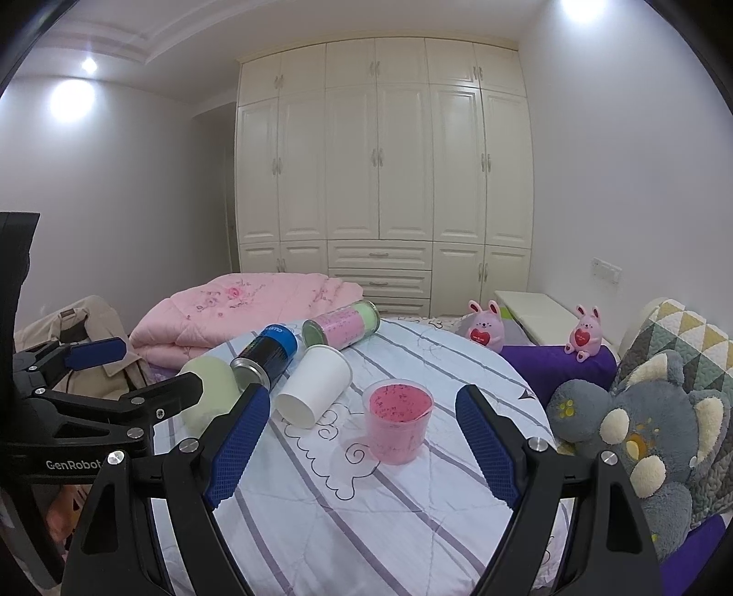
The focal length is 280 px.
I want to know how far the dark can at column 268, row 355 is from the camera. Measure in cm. 35.9 cm
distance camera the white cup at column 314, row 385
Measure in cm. 30.0 cm
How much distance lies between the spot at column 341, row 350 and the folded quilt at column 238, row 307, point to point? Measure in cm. 82.0 cm
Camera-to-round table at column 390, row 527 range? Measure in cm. 17.9 cm
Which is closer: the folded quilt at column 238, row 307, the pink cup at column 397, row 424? the pink cup
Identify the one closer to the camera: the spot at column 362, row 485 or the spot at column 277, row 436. the spot at column 362, row 485
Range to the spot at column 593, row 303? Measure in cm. 103.9 cm
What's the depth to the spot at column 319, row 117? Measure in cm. 173.6 cm
